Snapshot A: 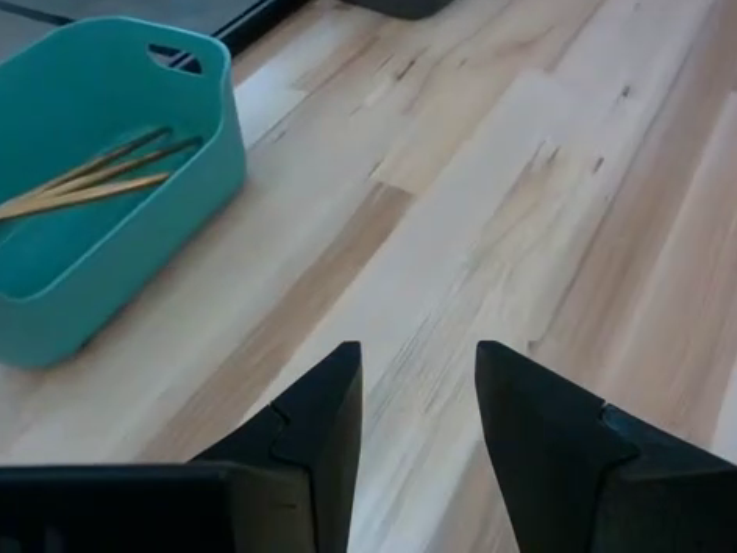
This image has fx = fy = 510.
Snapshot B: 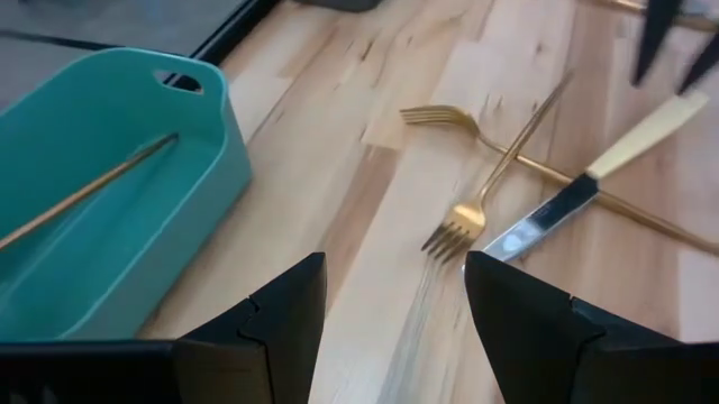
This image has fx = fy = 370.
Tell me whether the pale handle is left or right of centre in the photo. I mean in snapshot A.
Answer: left
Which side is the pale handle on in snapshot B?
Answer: right
